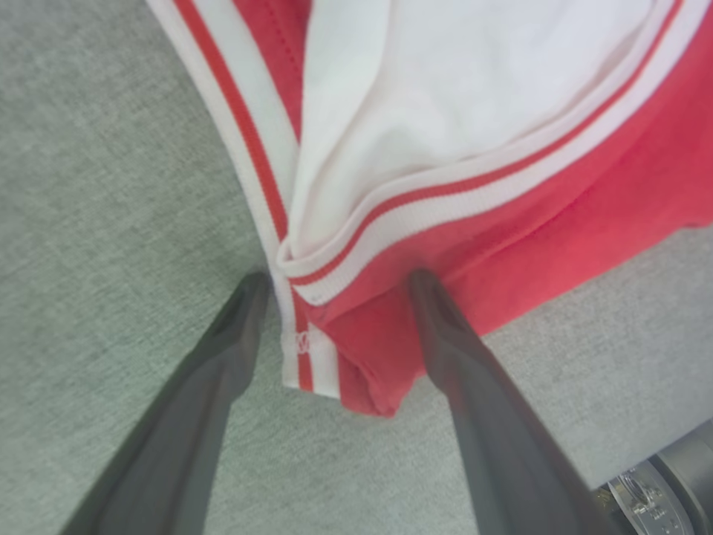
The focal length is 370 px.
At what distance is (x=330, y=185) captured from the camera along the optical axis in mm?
85

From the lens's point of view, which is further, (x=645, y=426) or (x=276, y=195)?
(x=645, y=426)

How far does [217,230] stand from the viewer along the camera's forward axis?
0.09 m

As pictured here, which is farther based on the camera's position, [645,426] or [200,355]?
[645,426]

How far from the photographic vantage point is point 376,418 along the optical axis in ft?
0.39

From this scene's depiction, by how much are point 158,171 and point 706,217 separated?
149 mm

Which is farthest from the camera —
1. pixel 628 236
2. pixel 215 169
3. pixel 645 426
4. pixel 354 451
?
pixel 645 426

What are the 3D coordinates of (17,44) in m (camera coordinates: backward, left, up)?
(-0.067, 0.067, 0.044)

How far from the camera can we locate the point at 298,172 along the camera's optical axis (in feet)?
0.27

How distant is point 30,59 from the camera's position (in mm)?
68

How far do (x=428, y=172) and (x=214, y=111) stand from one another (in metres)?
0.05

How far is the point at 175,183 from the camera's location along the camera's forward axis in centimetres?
8.0

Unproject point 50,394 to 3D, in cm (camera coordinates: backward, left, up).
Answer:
(-9.9, 8.5, -3.5)

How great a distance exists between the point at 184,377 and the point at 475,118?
8.5 centimetres

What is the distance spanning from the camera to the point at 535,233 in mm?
100

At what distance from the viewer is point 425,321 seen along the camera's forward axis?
8.7 cm

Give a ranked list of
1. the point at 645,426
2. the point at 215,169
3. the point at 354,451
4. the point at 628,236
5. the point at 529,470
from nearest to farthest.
the point at 529,470
the point at 215,169
the point at 628,236
the point at 354,451
the point at 645,426

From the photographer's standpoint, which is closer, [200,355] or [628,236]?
[200,355]

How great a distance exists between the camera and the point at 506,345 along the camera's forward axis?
4.52 inches

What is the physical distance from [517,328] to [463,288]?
2.4 centimetres

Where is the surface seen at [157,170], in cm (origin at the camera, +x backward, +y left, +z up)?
(-7.9, 4.4, 2.1)

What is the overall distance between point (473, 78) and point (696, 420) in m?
0.18

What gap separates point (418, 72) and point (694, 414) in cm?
18.7
